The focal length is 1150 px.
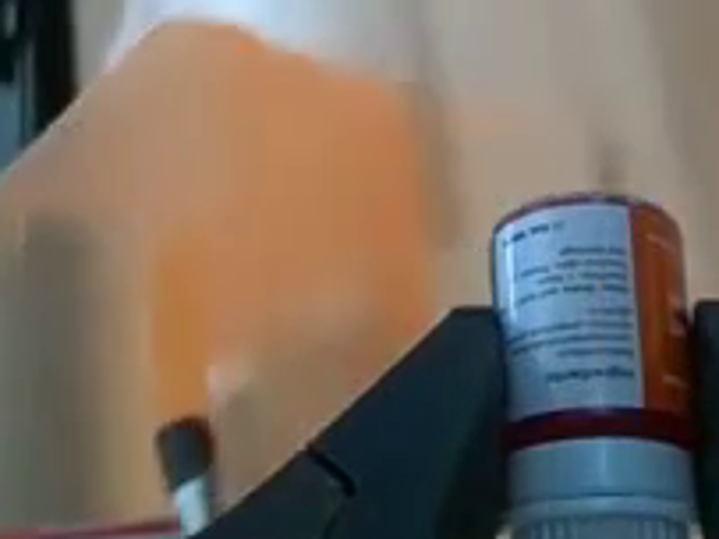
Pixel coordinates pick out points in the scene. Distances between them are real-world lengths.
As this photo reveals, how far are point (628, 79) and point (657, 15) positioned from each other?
1.6 cm

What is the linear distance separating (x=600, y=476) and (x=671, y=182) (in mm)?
155

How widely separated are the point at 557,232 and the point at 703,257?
0.139 m

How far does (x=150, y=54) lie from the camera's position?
303mm

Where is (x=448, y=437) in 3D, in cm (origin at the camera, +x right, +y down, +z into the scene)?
(0.6, 1.1, 7.8)

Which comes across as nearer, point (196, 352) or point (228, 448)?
point (228, 448)

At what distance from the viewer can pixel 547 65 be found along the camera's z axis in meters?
0.270

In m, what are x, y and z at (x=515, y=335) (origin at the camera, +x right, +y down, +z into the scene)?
(0.014, 0.006, 0.100)

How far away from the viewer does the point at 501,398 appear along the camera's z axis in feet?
0.303

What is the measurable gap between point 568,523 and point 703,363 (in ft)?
0.056

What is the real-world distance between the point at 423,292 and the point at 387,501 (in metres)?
0.236

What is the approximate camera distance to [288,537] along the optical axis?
66 millimetres

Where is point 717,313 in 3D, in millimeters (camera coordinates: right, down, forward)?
(32, 4, 100)

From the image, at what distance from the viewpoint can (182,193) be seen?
412 mm

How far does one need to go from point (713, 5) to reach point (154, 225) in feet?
0.833

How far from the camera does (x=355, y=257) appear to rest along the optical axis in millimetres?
293

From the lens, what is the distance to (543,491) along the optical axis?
94 millimetres

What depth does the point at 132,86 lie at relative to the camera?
32.1 cm

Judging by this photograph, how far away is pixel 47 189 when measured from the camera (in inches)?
15.95
